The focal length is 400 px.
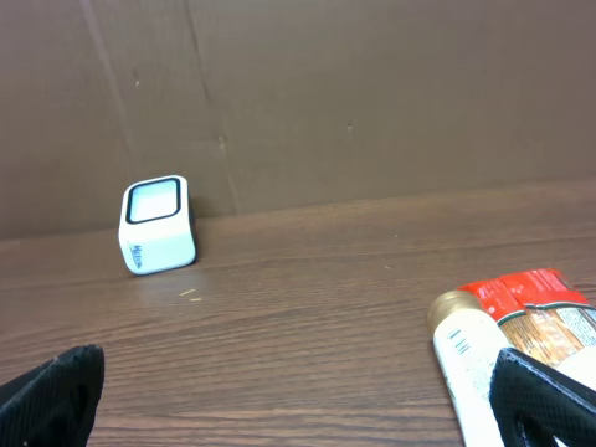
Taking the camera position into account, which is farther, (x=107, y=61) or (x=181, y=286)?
(x=107, y=61)

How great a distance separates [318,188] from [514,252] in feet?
0.957

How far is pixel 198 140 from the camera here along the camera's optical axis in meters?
0.613

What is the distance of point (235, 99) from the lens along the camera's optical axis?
1.906 ft

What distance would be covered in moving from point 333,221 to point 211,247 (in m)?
0.176

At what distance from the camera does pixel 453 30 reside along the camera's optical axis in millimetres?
520

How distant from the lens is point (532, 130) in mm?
569

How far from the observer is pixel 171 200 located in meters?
0.541

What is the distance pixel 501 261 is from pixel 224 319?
0.302 metres

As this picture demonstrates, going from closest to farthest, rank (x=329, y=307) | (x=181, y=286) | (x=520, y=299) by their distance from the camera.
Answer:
1. (x=520, y=299)
2. (x=329, y=307)
3. (x=181, y=286)

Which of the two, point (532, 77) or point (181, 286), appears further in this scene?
point (532, 77)

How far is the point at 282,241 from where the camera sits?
0.552 metres

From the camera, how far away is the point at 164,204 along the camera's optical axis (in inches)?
21.19

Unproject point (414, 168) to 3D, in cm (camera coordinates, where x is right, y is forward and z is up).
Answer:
(17.4, 60.5, 8.3)

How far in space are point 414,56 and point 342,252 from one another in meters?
0.281

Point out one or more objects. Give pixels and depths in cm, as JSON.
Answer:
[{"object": "tube", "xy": [472, 354], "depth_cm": 27.3}, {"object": "scanner", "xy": [159, 224], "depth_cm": 51.1}, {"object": "brown cardboard wall", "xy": [399, 101], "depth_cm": 56.5}]

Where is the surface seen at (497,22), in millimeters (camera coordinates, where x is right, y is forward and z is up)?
(255, 512, 256)

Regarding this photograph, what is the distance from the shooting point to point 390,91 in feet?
1.837
